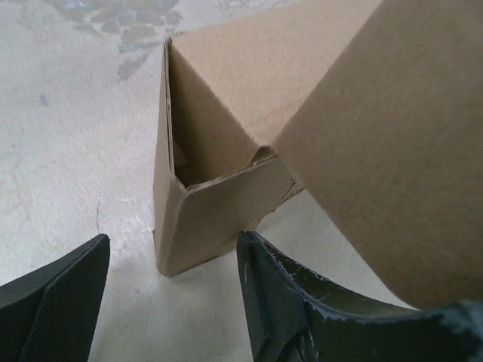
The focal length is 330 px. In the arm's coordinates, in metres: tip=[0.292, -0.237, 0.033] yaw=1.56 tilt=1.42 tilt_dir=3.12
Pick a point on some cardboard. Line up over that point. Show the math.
Cardboard: pixel (393, 145)
Spot straight below the gripper: (176, 255)
Gap right in the image ≈ 0.035 m
Gap up in the image ≈ -0.025 m, ignoring height (the point only appears above the landing spot because of the viewpoint)
Image right, in the arm's axes = (cos(yaw), sin(yaw)) = (cos(1.56), sin(1.56)) = (0.011, 1.000)
Image up, in the arm's axes = (-sin(yaw), cos(yaw)) = (-1.000, 0.011)
Move = gap right · image right + gap up · image up = 0.035 · (0.011, 1.000) + (-0.025) · (-1.000, 0.011) = (0.025, 0.035) m
Target = tip + move = (0.292, -0.237) + (0.025, 0.035) = (0.317, -0.202) m
Distance to move = √(0.025² + 0.035²) = 0.043 m
Lined up before moving (within 0.02 m)? 0.043 ≥ 0.02, so no
